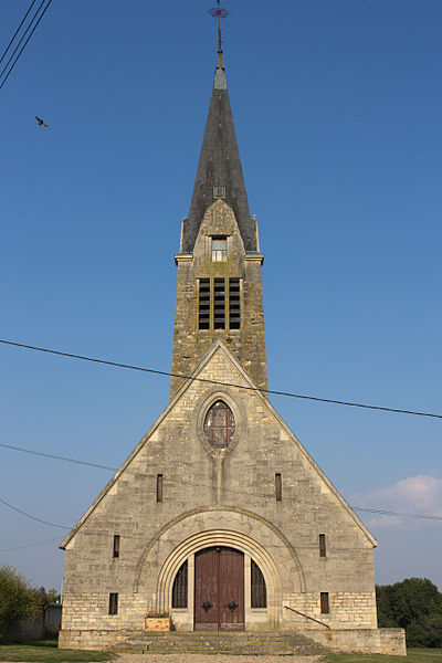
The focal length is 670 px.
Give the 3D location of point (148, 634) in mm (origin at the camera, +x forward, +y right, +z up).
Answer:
(18188, -1973, -8269)

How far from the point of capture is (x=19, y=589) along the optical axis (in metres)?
21.0

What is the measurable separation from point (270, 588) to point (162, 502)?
13.1 feet

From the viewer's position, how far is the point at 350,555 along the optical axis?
63.6 ft

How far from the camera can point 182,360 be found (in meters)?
27.3

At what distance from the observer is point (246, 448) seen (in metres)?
20.9

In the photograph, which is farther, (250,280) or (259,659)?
(250,280)

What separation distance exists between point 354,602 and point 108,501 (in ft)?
25.3

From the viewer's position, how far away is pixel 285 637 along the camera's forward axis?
18.0 meters

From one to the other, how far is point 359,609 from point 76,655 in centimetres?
803

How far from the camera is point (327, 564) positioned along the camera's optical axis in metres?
19.3

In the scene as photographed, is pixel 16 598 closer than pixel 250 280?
Yes

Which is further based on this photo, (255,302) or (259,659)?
(255,302)

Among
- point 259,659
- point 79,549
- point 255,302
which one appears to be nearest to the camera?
point 259,659

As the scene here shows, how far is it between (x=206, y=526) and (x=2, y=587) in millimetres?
6574

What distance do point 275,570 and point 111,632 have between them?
495 centimetres

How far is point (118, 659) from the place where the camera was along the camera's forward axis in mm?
15695

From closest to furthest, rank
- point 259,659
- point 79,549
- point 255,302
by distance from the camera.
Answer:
point 259,659 → point 79,549 → point 255,302

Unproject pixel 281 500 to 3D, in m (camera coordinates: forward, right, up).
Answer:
(20.14, 1.82, -5.09)

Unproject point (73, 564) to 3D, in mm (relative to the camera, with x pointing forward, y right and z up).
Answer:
(19297, -4267, -6728)

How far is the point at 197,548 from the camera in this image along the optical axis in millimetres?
19891

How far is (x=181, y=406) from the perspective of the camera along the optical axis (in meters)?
21.5

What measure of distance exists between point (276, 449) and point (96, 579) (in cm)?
653
